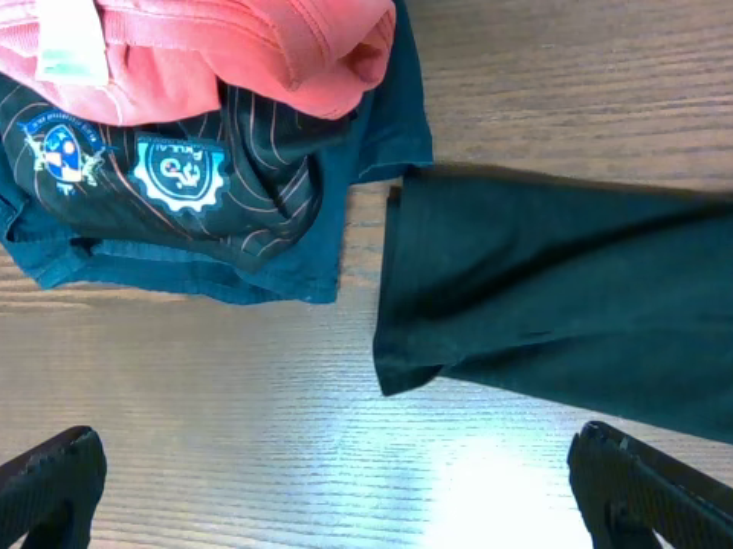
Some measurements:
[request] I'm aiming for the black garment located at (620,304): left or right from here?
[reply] Right.
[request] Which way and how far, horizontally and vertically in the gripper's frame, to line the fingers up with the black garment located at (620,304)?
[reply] 17.0 centimetres right, then 7.4 centimetres down.
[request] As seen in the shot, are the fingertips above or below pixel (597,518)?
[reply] Above.
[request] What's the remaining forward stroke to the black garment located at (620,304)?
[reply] Roughly 18.8 centimetres.
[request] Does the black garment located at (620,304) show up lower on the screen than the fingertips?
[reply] No.
